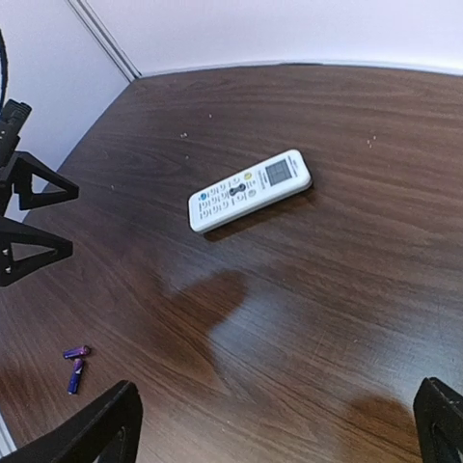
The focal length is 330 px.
Spin the picture half a turn in its own plane. Which side of the remote control is the battery at (72, 388) on then, left or right?
right
Which half of the photo, right or left, would you crop off to keep the battery at (72, 388)?
right
